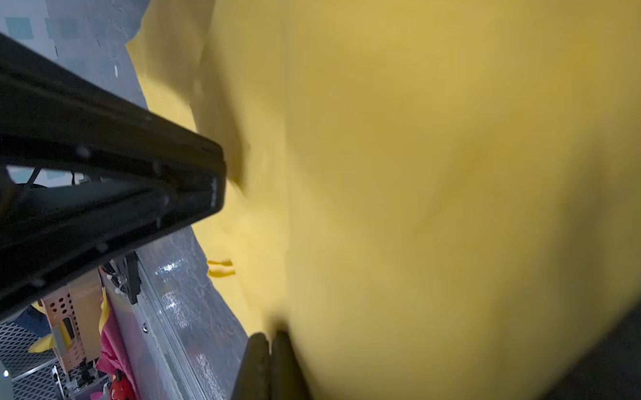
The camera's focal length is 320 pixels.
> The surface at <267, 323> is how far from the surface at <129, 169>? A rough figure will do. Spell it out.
Sixty millimetres.
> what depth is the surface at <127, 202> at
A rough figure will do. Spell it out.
Seventy-six millimetres.
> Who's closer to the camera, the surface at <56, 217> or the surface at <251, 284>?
The surface at <56, 217>.
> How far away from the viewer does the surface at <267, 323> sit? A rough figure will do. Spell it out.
One hundred one millimetres.
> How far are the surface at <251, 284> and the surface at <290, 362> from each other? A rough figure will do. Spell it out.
Twenty-eight millimetres.
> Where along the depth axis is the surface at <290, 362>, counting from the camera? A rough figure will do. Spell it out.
Eighty-two millimetres.
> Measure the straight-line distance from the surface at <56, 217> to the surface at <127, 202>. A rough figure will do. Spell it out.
Nineteen millimetres.
